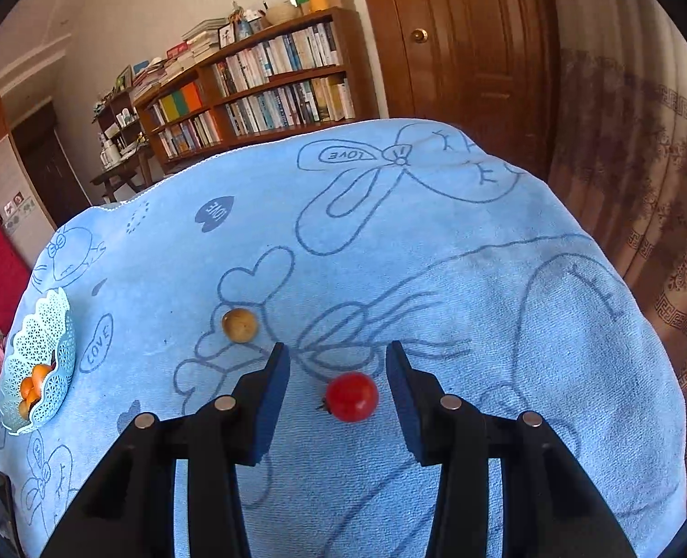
Depth of the small brown fruit seen at <239, 325> from the viewer? Answer in cm. Return JSON.
Answer: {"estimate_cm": 18.9}
In this picture, how far from the camera is the surface at <344, 360>? Answer in cm. Return JSON.
Answer: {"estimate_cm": 17.6}
Check which of the blue cloth seen at <431, 251> and the cherry tomato seen at <353, 396> is farther from the camera. Return JSON.
Answer: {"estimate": "blue cloth"}
I need to know: is the surface at <510, 389> over 9 cm from the camera? Return JSON.
Answer: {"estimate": true}
Would the surface at <375, 306> be farther from the viewpoint than the surface at <256, 118>? Return JSON.
Answer: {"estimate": false}
In this picture, how far from the camera is the surface at <443, 158>? Answer in cm. Return JSON.
Answer: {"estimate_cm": 30.8}
Please report the distance between the lens and the surface at <555, 191>. Answer in cm. Return JSON.
Answer: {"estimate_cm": 87.8}
